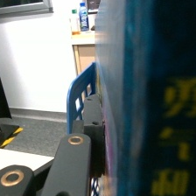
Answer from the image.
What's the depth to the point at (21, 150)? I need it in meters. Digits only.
1.43
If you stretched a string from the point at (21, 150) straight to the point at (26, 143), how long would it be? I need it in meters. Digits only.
0.07
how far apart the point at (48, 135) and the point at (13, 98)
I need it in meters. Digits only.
0.56
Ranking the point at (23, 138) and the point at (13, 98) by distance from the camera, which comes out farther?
point at (13, 98)
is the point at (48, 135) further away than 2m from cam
No
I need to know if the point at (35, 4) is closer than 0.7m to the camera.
No
